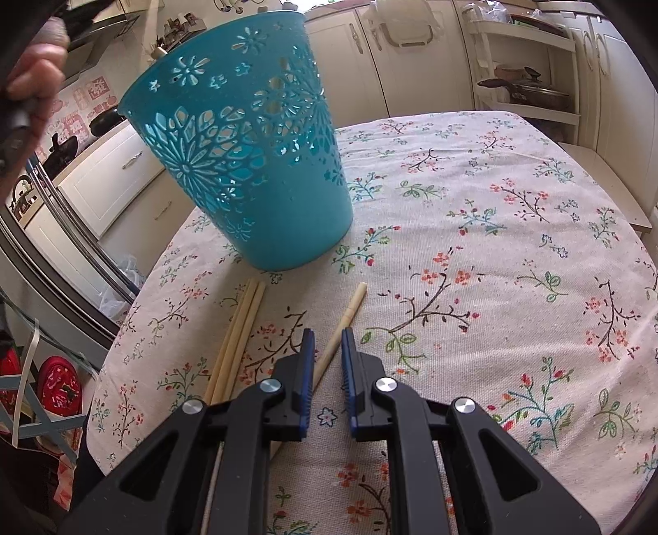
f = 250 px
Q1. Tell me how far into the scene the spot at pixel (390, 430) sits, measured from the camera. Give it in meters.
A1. 0.064 meters.

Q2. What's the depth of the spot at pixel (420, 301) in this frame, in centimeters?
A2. 12.9 centimeters.

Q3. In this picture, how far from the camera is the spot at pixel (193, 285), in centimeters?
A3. 20.6 centimeters.

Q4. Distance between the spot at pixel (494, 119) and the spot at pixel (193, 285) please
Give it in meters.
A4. 0.417 meters.

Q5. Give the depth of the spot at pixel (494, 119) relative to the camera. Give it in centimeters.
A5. 24.2 centimeters.

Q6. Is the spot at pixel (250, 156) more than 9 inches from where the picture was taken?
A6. Nope.

